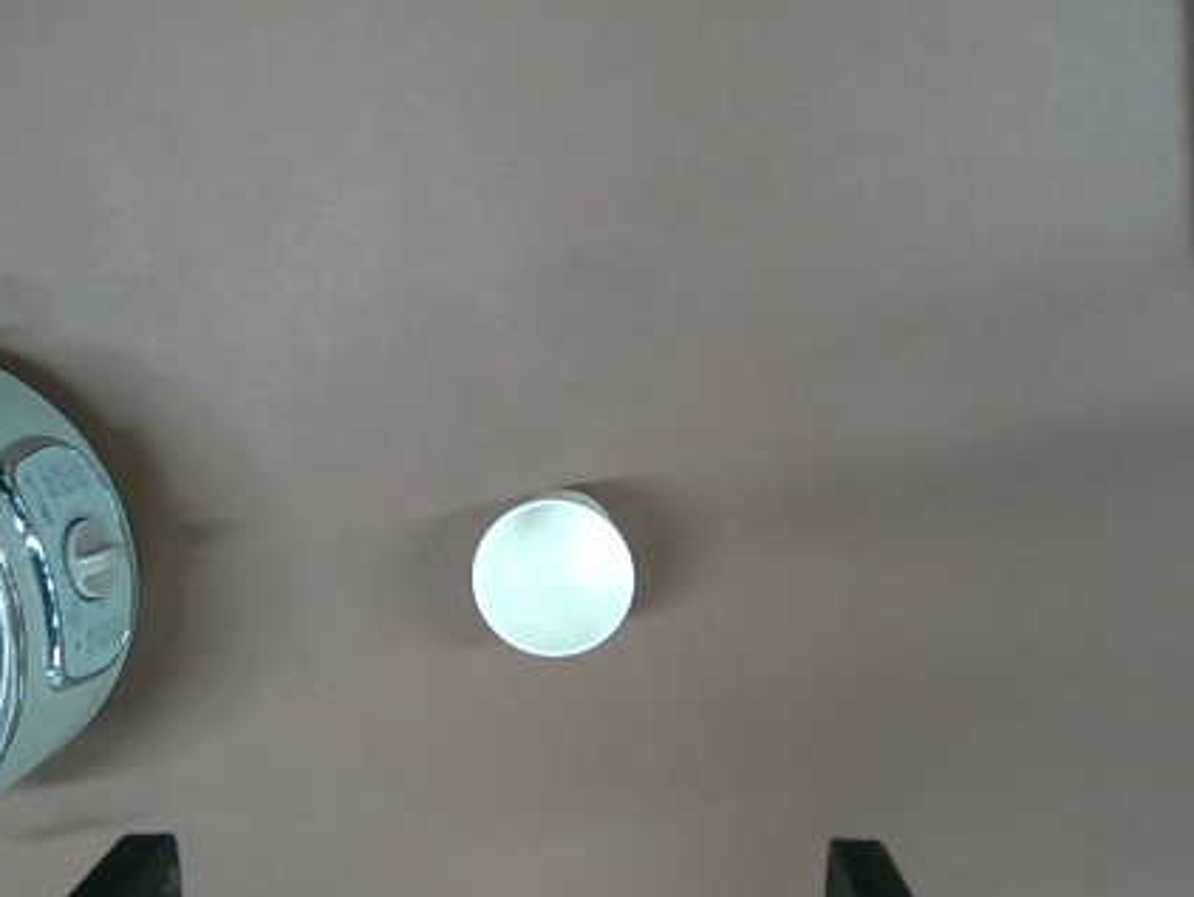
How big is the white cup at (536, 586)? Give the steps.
Actual size ≈ 7.6 cm
Opposite edges: (481, 614), (623, 543)
Size in pixels = √((623 - 481)² + (614 - 543)²) = 159 px
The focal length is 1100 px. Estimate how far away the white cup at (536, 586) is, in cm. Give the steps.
Depth = focal length × actual size / size in pixels = 1100 × 7.6 / 159 = 52.6 cm
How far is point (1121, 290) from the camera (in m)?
0.567
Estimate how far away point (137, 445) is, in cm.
60.6
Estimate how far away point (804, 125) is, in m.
0.560
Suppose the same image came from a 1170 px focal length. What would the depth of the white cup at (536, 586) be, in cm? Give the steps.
Depth = focal length × actual size / size in pixels = 1170 × 7.6 / 159 = 55.9 cm
